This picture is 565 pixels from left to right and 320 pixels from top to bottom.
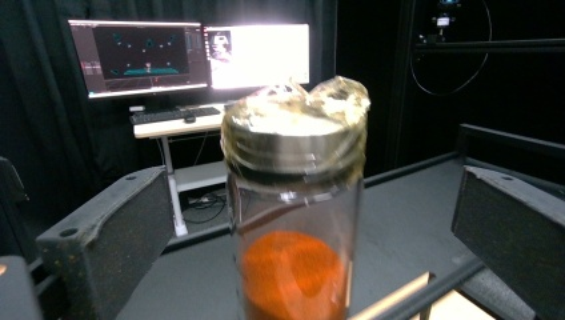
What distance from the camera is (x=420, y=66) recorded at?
132.5 centimetres

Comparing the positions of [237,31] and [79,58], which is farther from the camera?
[237,31]

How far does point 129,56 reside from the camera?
60.92 inches

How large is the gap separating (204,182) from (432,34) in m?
1.318

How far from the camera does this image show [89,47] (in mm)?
1443

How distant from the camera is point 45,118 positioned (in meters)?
1.603

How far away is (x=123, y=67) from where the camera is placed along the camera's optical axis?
5.064ft

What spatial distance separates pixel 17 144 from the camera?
131.6cm

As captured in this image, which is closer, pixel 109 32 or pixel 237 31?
pixel 109 32

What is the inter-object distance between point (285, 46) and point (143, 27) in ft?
2.755

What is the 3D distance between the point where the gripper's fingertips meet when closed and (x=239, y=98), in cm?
192.0

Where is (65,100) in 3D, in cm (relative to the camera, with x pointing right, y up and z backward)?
(-123.0, 33.8, -163.8)

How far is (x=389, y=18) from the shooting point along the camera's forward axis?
126.3 cm

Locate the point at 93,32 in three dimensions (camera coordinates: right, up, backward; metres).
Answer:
(-0.939, 0.638, -1.438)

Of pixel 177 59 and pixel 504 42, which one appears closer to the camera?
pixel 504 42

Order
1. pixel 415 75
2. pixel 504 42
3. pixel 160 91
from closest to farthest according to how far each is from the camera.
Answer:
1. pixel 504 42
2. pixel 415 75
3. pixel 160 91

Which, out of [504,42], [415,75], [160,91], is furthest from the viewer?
[160,91]

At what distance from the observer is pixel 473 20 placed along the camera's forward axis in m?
1.128

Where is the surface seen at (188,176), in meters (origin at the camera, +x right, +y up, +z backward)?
(-0.529, -0.097, -1.655)

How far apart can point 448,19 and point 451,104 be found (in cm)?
34.8

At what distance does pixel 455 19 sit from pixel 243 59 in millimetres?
1151

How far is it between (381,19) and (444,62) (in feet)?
1.082

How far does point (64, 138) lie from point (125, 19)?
2.531 feet

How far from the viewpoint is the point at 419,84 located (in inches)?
52.71

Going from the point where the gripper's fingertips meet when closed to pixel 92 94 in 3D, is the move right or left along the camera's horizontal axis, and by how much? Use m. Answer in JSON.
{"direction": "left", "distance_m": 0.995}

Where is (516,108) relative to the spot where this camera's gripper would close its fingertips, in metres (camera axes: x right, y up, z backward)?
(0.834, 0.190, -0.914)

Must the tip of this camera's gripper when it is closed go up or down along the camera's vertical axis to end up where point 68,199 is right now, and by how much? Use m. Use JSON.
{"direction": "down", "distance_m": 0.235}
